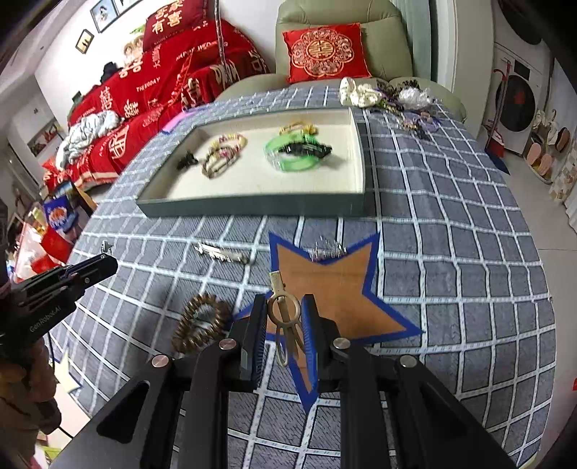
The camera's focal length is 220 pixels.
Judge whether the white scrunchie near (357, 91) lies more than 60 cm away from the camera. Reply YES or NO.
NO
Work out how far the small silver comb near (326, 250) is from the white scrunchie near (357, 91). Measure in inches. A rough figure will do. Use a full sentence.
A string stretched from the small silver comb near (326, 250) to the white scrunchie near (357, 91) would measure 14 in.
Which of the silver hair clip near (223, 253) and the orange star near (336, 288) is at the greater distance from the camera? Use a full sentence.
Ranking the silver hair clip near (223, 253) and the orange star near (336, 288) by depth, the farther comes out as the silver hair clip.
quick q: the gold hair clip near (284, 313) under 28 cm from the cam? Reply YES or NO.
YES
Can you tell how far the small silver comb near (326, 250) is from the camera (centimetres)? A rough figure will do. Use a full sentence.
Measured from the camera, the small silver comb near (326, 250) is 20 cm away.
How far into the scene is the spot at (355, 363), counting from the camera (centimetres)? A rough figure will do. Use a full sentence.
The spot at (355, 363) lies at roughly 6 cm from the camera.
